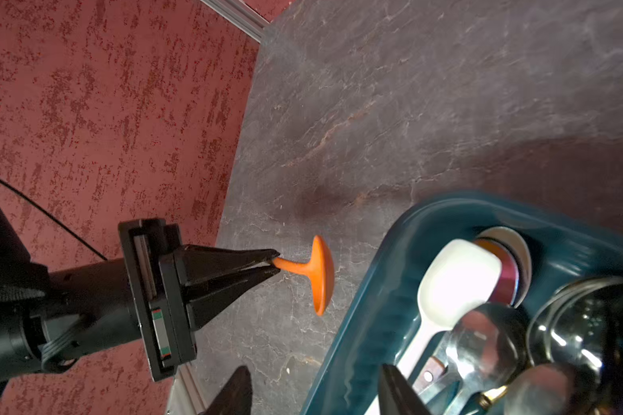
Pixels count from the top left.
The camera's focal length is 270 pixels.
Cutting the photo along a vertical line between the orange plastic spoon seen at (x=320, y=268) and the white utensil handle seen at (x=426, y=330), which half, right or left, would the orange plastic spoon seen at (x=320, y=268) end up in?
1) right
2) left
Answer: 2) left
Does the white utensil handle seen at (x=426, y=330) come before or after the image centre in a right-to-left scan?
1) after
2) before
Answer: 2) before
